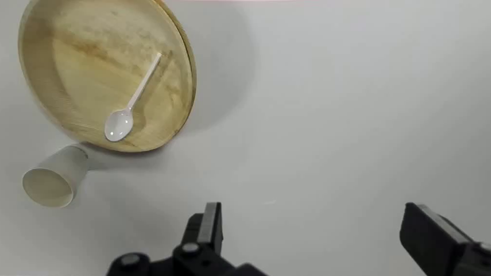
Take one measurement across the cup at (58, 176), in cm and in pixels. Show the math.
Actual size ≈ 7.7 cm
Opposite edges: (46, 159), (73, 198)
Size in the image = √((73 − 46)² + (198 − 159)²) = 47 px
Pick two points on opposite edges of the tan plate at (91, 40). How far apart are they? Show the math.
Actual size ≈ 25.0 cm
Opposite edges: (24, 76), (195, 76)
Size in the image = 195 − 24 = 171 px
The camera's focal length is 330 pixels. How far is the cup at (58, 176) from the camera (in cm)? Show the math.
Distance from the camera = focal length × actual size / size in the image = 330 × 7.7 / 47 = 54.1 cm
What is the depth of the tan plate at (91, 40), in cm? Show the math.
Distance from the camera = focal length × actual size / size in the image = 330 × 25.0 / 171 = 48.2 cm
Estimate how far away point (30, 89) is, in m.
0.492
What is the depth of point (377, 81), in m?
0.520
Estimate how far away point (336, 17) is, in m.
0.474
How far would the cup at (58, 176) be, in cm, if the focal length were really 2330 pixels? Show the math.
Distance from the camera = focal length × actual size / size in the image = 2330 × 7.7 / 47 = 381.7 cm
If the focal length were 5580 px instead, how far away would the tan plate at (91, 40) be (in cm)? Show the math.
Distance from the camera = focal length × actual size / size in the image = 5580 × 25.0 / 171 = 815.8 cm
